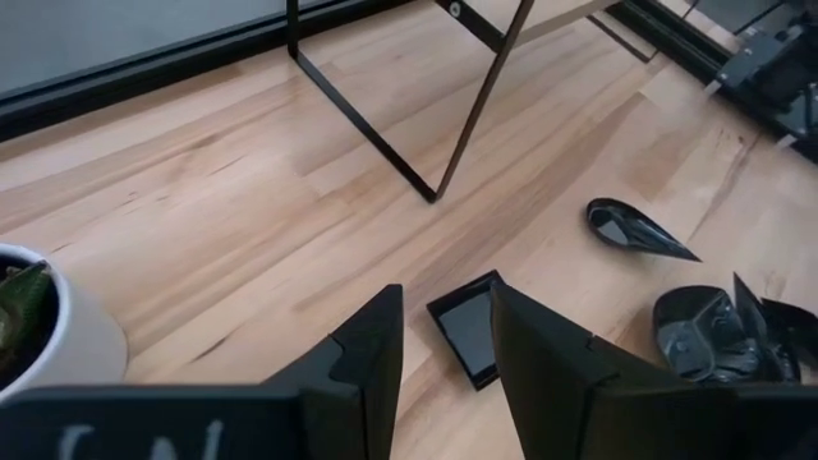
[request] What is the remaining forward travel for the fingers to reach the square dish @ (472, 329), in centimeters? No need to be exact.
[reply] approx. 14 centimeters
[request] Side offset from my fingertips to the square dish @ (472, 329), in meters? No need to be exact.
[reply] 0.03 meters to the right
